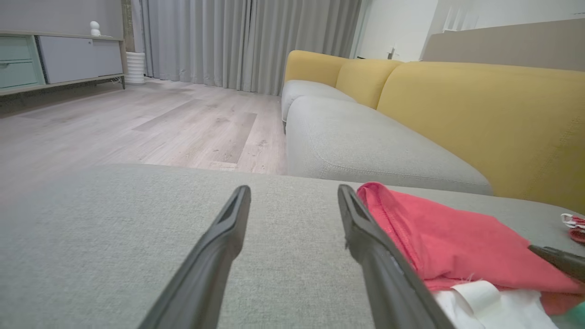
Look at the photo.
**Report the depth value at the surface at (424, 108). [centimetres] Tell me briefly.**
Around 105.6 centimetres.

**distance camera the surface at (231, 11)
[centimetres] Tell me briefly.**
The surface at (231, 11) sits about 297.2 centimetres away.

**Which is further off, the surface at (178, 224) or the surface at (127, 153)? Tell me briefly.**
I think the surface at (127, 153).

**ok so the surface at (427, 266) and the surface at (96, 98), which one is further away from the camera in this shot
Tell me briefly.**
The more distant is the surface at (96, 98).

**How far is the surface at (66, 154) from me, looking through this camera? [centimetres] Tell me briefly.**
Around 101.6 centimetres.

